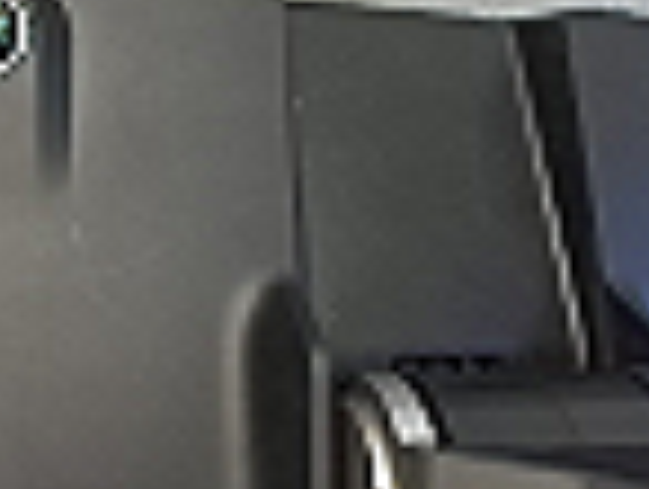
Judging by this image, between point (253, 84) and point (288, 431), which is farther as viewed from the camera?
point (253, 84)

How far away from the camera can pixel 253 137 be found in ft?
1.483

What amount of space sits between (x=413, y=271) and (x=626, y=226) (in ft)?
0.452

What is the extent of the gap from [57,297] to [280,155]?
14.5cm

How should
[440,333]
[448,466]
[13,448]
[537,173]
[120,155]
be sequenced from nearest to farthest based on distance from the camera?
[448,466], [13,448], [120,155], [440,333], [537,173]

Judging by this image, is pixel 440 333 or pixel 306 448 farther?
pixel 440 333

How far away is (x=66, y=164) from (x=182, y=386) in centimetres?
13.2

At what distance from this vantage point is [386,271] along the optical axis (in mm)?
491

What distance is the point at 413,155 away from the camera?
52.6 centimetres

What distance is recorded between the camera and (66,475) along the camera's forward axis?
14.91 inches

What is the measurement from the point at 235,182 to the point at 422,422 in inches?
6.52

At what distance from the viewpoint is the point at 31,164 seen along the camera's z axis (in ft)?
1.349

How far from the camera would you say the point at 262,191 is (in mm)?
445

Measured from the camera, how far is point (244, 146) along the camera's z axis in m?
0.449

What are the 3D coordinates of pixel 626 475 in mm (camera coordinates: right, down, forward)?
(101, 78, 283)

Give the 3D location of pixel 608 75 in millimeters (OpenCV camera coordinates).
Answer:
(185, -111, 545)

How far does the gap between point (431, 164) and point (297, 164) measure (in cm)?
9.9

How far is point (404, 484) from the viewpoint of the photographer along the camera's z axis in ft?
1.156

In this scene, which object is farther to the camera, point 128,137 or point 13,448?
point 128,137

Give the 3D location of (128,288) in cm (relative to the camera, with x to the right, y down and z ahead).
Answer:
(-10.1, 2.3, 41.1)

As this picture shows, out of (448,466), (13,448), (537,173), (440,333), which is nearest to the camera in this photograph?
(448,466)

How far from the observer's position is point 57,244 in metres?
0.407

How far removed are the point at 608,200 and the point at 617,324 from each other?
0.078m
